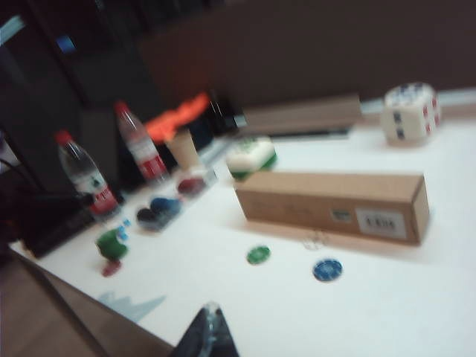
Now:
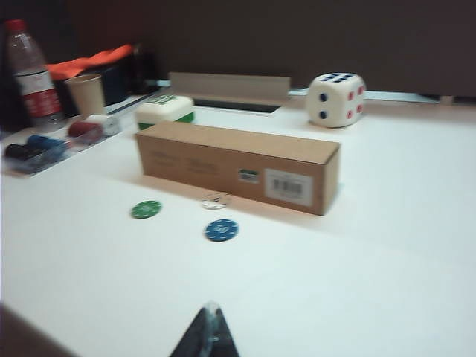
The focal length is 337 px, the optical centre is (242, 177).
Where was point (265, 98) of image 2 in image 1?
[337, 118]
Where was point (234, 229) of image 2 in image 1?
[338, 268]
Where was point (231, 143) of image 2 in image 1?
[320, 189]
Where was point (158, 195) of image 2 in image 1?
[265, 240]
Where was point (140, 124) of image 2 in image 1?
[233, 173]
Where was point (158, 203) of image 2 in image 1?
[267, 248]
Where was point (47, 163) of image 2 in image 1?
[170, 220]
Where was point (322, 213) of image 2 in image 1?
[418, 245]
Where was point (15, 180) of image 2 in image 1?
[150, 238]
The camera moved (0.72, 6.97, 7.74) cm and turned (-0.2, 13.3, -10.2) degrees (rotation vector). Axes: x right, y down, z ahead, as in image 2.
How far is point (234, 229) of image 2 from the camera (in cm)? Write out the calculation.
In image 1: (338, 268)
Lens distortion: small
Corrected for the turn = (338, 268) rotated by (0.2, -13.3, 10.2) degrees = (241, 272)
Parallax in y = 272 - 229 = 43 px
Pixels from centre = 272 - 177 = 95 px
Depth = (focal length * move down - pixels from centre * move ahead) / parallax = (337 * 6.97 - 95 * 7.74) / 43 = (2348.89 - 735.3) / 43 = 1613.59 / 43 = 37.5 cm
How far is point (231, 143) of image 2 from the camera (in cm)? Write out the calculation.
In image 1: (320, 189)
Lens distortion: small
Corrected for the turn = (320, 189) rotated by (0.2, -13.3, 10.2) degrees = (238, 194)
Parallax in y = 194 - 143 = 51 px
Pixels from centre = 194 - 177 = 17 px
Depth = (focal length * move down - pixels from centre * move ahead) / parallax = (337 * 6.97 - 17 * 7.74) / 51 = (2348.89 - 131.58) / 51 = 2217.31 / 51 = 43.5 cm
